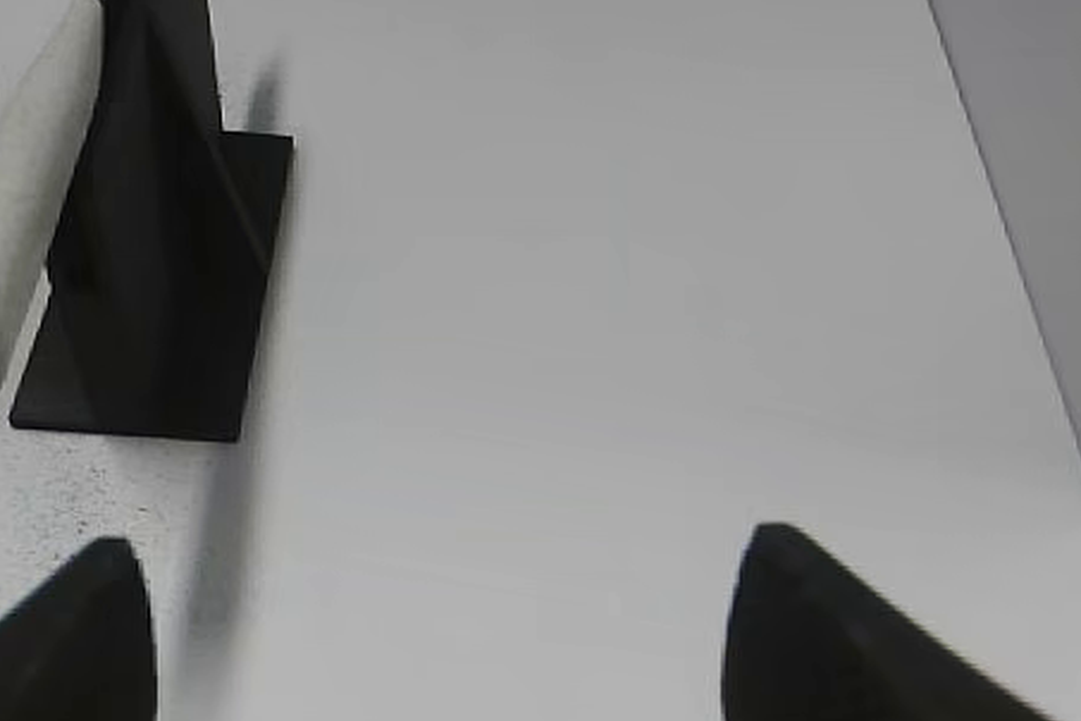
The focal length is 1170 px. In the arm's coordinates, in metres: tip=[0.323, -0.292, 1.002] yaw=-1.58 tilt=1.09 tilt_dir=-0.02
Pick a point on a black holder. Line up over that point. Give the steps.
Black holder: pixel (161, 254)
Spot straight below the gripper: below the image
Offset right in the image ~ -0.091 m
Offset up in the image ~ 0.228 m
Image right, in the arm's axes = (cos(yaw), sin(yaw)) = (cos(-1.58), sin(-1.58)) = (-0.009, -1.000)
Image up, in the arm's axes = (-sin(yaw), cos(yaw)) = (1.000, -0.009)
Move = offset right * image right + offset up * image up = -0.091 * (-0.009, -1.000) + 0.228 * (1.000, -0.009) = (0.229, 0.089) m
Goal = tip + move = (0.323, -0.292) + (0.229, 0.089) = (0.552, -0.203) m
Distance to move = sqrt(0.229**2 + 0.089**2) = 0.246 m
Lined up before moving (within 0.02 m)? 0.246 >= 0.02, so no
